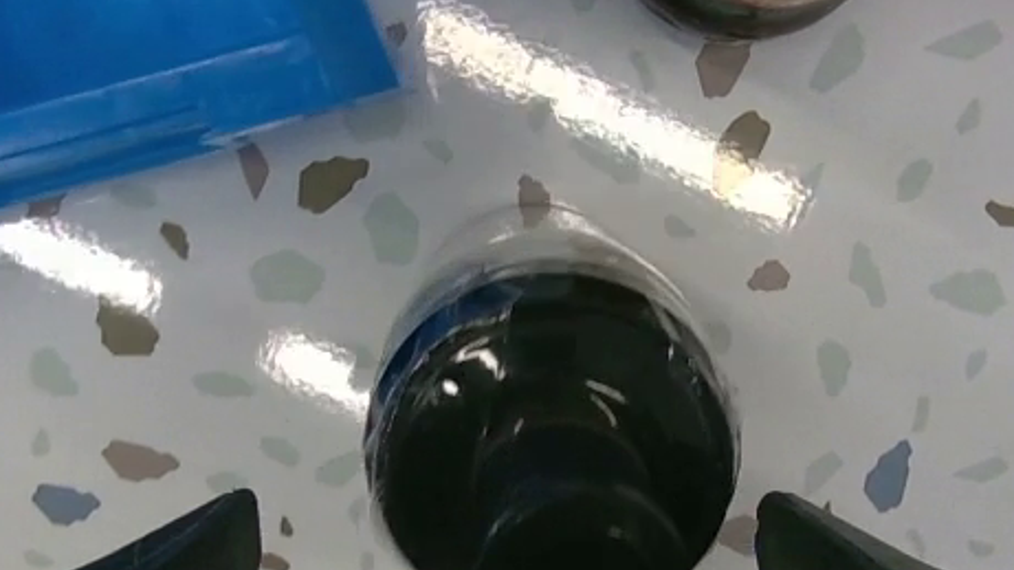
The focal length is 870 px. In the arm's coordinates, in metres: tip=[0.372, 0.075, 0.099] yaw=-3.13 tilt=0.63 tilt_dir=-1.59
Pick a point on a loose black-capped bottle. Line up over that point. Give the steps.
Loose black-capped bottle: pixel (553, 452)
Where the gripper would land: (506, 513)
Gap right in the image ≈ 0.005 m
Gap up in the image ≈ 0.023 m
Image right, in the arm's axes = (cos(yaw), sin(yaw)) = (cos(-3.13), sin(-3.13)) = (-1.000, -0.012)
Image up, in the arm's axes = (-sin(yaw), cos(yaw)) = (0.012, -1.000)
Move = gap right × image right + gap up × image up = 0.005 × (-1.000, -0.012) + 0.023 × (0.012, -1.000) = (-0.005, -0.023) m
Goal = tip + move = (0.372, 0.075) + (-0.005, -0.023) = (0.367, 0.052) m
Distance to move = √((-0.005)² + (-0.023)²) = 0.024 m
Already lined up (within 0.02 m)? 0.024 ≥ 0.02, so no
